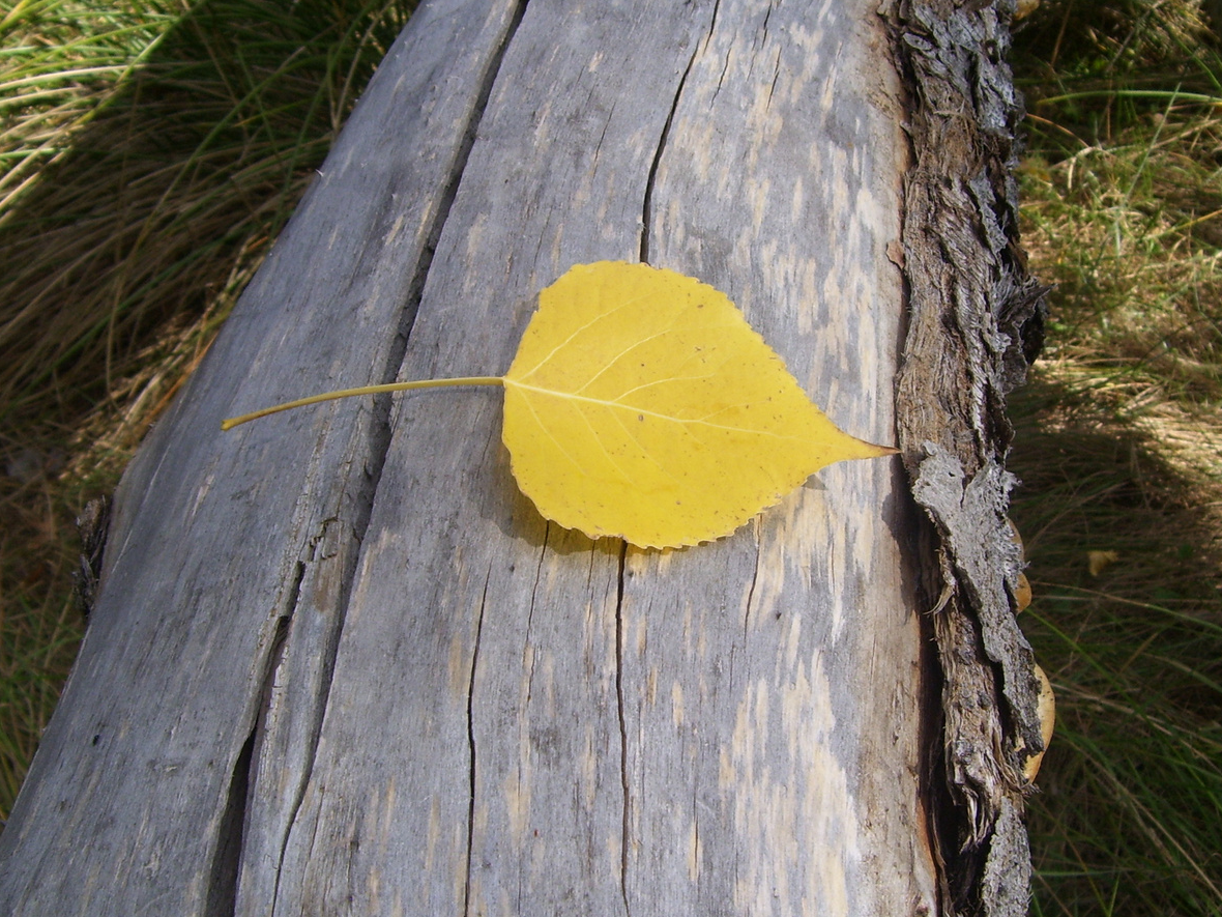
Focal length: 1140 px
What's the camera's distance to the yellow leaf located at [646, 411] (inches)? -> 8.0 inches
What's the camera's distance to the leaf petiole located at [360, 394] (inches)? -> 8.2 inches
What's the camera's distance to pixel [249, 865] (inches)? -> 6.9 inches
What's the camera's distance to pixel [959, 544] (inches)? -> 8.0 inches
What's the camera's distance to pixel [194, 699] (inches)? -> 7.6 inches
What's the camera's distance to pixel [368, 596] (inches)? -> 7.7 inches
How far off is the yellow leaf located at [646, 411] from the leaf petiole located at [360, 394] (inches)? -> 2.1 inches
